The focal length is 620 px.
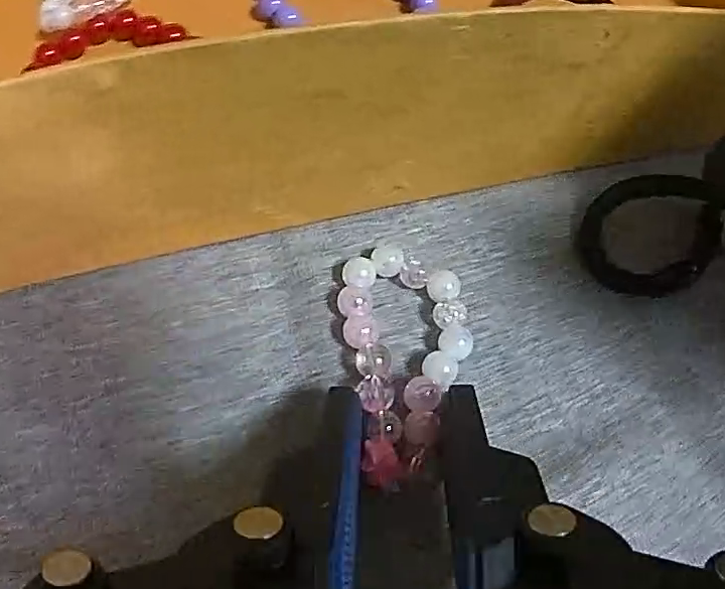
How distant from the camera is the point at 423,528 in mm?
122

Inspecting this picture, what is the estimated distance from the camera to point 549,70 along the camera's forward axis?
13.0cm

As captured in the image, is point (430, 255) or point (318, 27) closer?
point (318, 27)

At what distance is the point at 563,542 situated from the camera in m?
0.076

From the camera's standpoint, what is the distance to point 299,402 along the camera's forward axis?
132 millimetres

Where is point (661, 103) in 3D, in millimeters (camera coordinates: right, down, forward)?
(84, -53, 154)

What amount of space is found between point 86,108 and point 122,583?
78 millimetres

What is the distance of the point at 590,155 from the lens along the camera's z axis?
168 millimetres

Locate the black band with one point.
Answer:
(645,241)

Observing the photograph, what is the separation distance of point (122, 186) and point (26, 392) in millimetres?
53

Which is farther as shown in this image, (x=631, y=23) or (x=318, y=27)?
(x=631, y=23)

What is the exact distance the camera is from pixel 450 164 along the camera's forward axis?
0.491 ft

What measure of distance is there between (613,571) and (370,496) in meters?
0.064

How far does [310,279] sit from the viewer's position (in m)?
0.147

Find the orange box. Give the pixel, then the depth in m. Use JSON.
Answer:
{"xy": [243, 169], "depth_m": 0.128}

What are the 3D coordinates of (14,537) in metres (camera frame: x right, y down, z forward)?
(-0.075, 0.053, 0.110)

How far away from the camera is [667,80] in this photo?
0.145 meters

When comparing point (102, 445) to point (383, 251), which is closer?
point (102, 445)

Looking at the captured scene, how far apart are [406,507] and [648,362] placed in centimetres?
7.2
